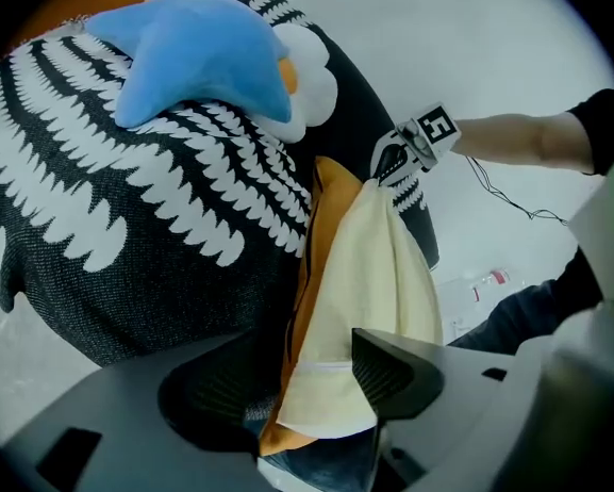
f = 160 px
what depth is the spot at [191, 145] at Approximately 120 millimetres.
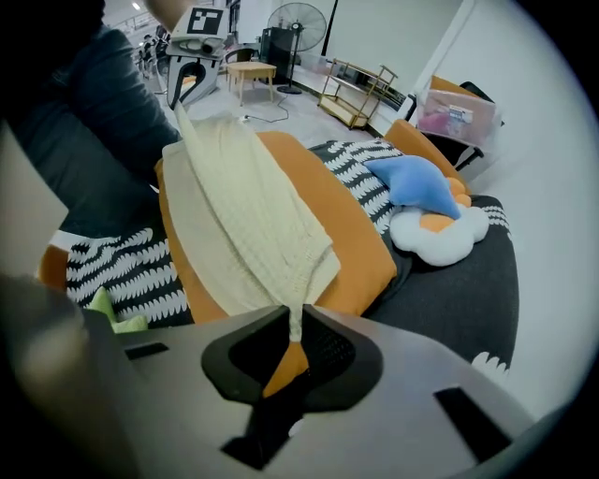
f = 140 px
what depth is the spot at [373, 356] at Approximately 43 millimetres.
